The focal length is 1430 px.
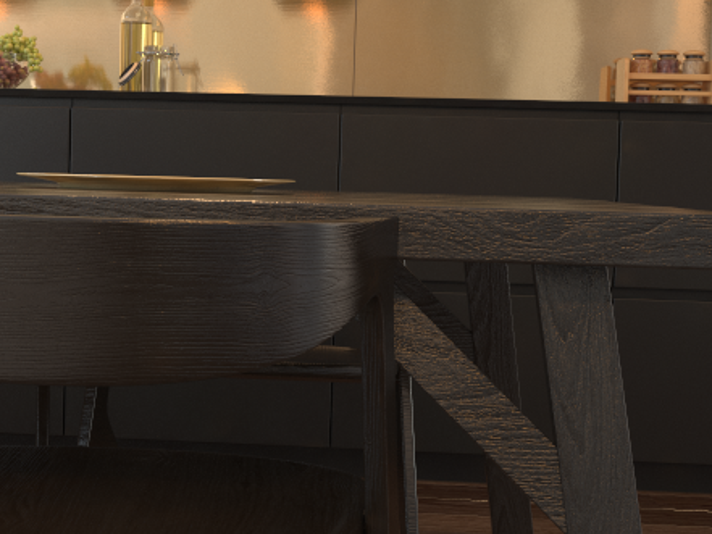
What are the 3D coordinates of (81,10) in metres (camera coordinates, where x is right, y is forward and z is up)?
(-0.77, 3.96, 0.72)

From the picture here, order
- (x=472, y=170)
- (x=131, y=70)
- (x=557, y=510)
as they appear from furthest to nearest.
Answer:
(x=131, y=70) > (x=472, y=170) > (x=557, y=510)

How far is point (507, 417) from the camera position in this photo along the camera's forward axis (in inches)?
51.5

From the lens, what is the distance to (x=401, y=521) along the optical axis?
92.2 inches

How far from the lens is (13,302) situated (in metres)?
0.96

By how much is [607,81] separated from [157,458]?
2.78m

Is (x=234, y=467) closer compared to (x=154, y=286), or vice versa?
(x=154, y=286)

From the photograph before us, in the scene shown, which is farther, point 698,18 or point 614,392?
point 698,18

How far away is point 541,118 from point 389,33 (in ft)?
2.69

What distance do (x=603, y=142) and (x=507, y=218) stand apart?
2.11m

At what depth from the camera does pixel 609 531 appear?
1.29 meters

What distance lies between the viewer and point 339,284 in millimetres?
1049

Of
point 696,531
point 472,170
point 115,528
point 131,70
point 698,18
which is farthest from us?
point 698,18

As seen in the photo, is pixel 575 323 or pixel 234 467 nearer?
pixel 575 323

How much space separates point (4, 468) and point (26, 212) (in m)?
0.29

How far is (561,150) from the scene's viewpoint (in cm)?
329

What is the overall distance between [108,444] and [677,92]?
79.1 inches

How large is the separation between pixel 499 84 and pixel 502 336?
1.83m

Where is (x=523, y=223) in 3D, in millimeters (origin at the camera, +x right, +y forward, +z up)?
(142, 1234, 37)

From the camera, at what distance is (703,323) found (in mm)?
3311

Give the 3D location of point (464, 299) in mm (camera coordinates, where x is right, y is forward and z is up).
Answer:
(245, 3308, -74)

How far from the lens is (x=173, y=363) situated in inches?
38.5

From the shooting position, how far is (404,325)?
131 centimetres
